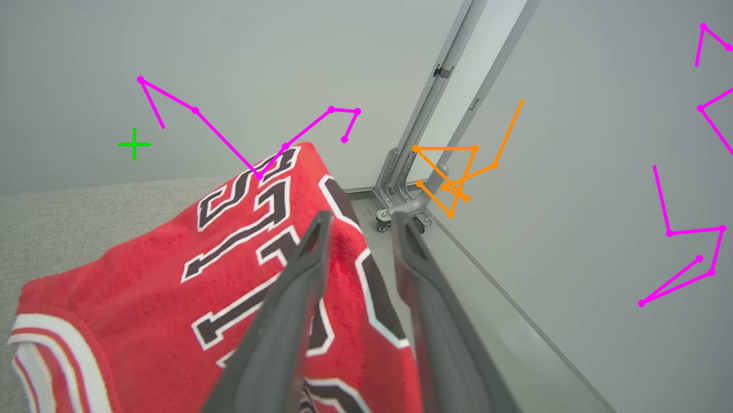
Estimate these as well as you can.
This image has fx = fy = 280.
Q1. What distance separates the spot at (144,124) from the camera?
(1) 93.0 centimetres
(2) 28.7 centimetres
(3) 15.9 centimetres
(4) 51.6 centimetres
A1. 4

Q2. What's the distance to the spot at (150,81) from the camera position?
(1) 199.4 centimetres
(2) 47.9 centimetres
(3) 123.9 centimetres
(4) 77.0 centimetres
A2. 2

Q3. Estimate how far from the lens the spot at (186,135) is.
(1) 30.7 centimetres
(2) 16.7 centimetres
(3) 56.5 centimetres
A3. 3

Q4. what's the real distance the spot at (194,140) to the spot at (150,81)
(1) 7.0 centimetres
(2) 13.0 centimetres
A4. 2

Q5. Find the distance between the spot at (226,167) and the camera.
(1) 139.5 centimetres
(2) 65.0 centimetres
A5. 2

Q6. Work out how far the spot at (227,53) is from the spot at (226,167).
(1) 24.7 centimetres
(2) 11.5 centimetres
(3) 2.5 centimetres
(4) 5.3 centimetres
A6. 1

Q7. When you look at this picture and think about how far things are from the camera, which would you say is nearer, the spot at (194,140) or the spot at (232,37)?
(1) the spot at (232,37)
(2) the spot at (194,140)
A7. 1

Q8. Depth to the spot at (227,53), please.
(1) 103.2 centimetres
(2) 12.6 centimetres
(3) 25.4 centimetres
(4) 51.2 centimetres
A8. 4

